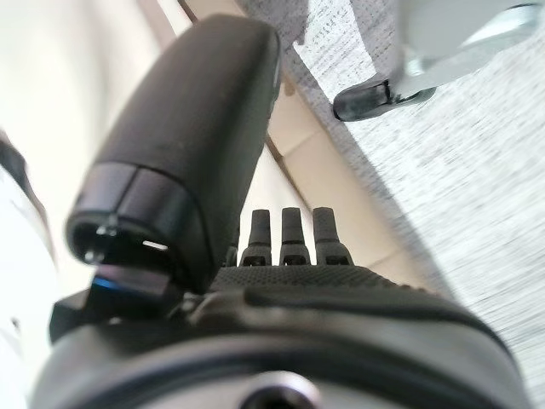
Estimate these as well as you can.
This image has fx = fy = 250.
Query: Can you tell me whether point [468, 221] or point [38, 240] is closer to the camera?
Result: point [38, 240]
Query: Point [38, 240] is how far from point [467, 170]? In centimeters, please.
Result: 76.6 cm
Query: how far away is point [383, 201] from the camera in this shot
In centimeters, please.
Result: 63.5 cm
Query: Camera-wise, point [467, 170] or point [67, 28], which is closer?
Result: point [67, 28]
Query: please estimate depth for point [303, 191]
In centimeters, please.
Result: 44.8 cm
